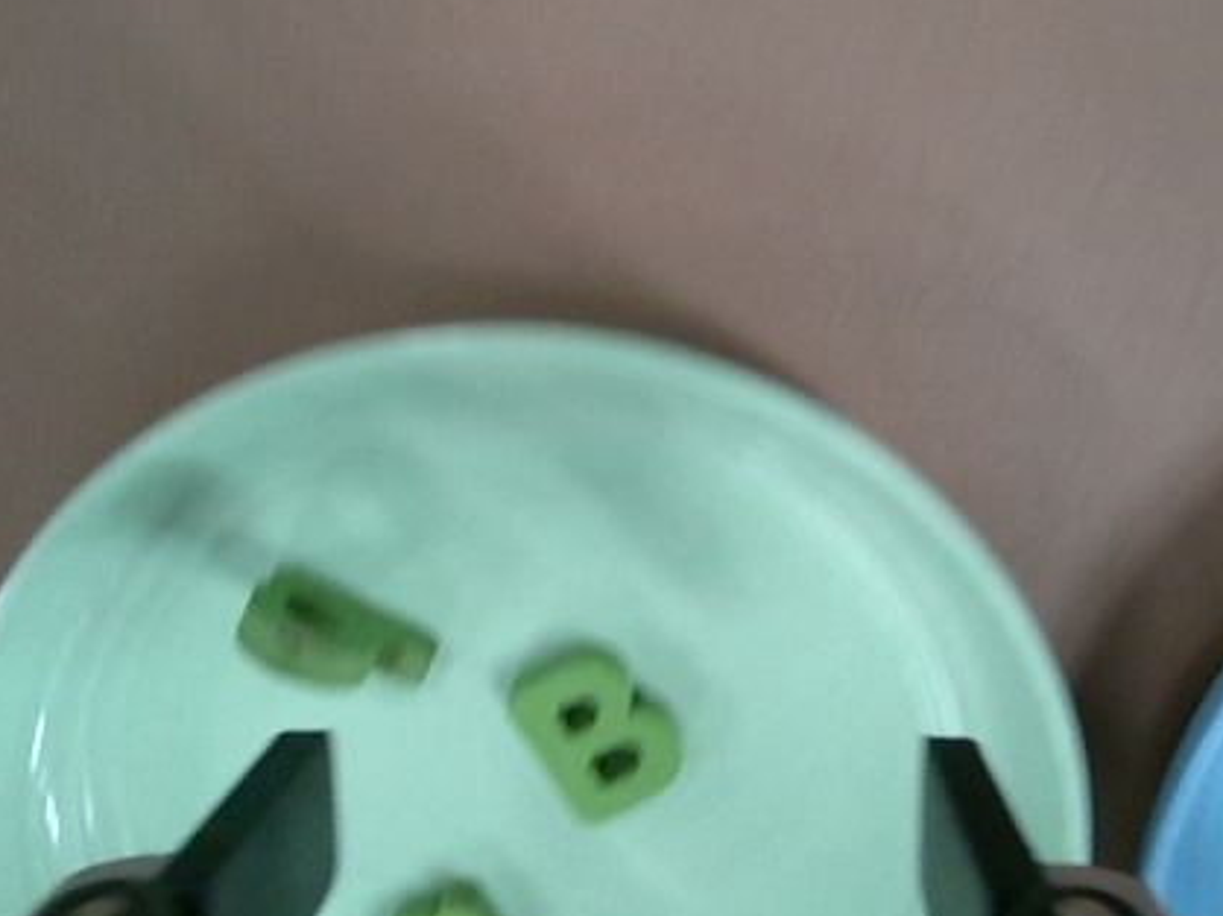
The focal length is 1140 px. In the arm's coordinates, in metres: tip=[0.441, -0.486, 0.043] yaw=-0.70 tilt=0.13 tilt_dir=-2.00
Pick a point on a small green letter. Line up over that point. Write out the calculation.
Small green letter: pixel (607, 741)
Going straight down, the gripper lands at: (630, 692)
Error right in the image: about -0.004 m
Error up in the image: about -0.007 m
Image right, in the arm's axes = (cos(yaw), sin(yaw)) = (cos(-0.70), sin(-0.70)) = (0.765, -0.644)
Image up, in the arm's axes = (-sin(yaw), cos(yaw)) = (0.644, 0.765)
Move = error right * image right + error up * image up = -0.004 * (0.765, -0.644) + (-0.007) * (0.644, 0.765) = (-0.008, -0.003) m
Target = tip + move = (0.441, -0.486) + (-0.008, -0.003) = (0.433, -0.489) m
Distance to move = sqrt((-0.008)^2 + (-0.003)^2) = 0.009 m
Lined up before the move (within 0.02 m)? 0.009 < 0.02, so yes
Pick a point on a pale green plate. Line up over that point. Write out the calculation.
Pale green plate: pixel (542, 490)
Going straight down, the gripper lands at: (630, 692)
Error right in the image: about -0.014 m
Error up in the image: about 0.037 m
Image right, in the arm's axes = (cos(yaw), sin(yaw)) = (cos(-0.70), sin(-0.70)) = (0.765, -0.644)
Image up, in the arm's axes = (-sin(yaw), cos(yaw)) = (0.644, 0.765)
Move = error right * image right + error up * image up = -0.014 * (0.765, -0.644) + 0.037 * (0.644, 0.765) = (0.013, 0.037) m
Target = tip + move = (0.441, -0.486) + (0.013, 0.037) = (0.454, -0.449) m
Distance to move = sqrt(0.013^2 + 0.037^2) = 0.039 m
Lined up before the move (within 0.02 m)? 0.039 >= 0.02, so no
